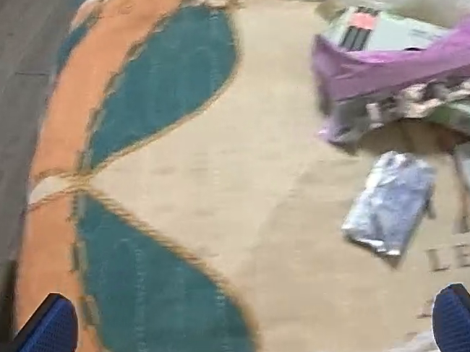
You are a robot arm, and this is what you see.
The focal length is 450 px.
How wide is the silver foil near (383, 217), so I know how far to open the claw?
About 32 mm.
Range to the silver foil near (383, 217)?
About 212 mm.
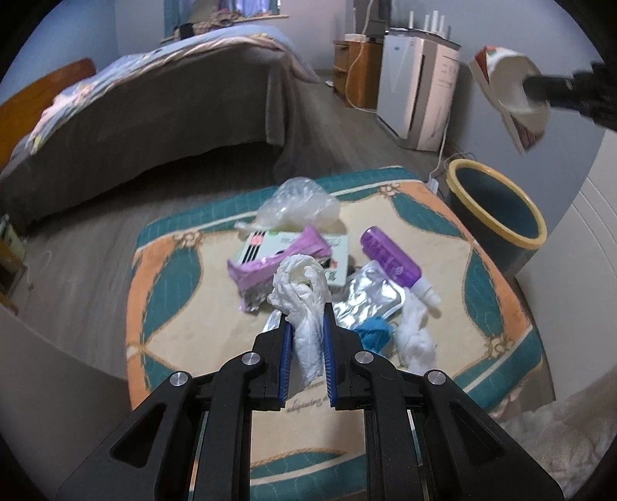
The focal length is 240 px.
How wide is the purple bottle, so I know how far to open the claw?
About 34 mm.
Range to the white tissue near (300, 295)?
About 104 mm.
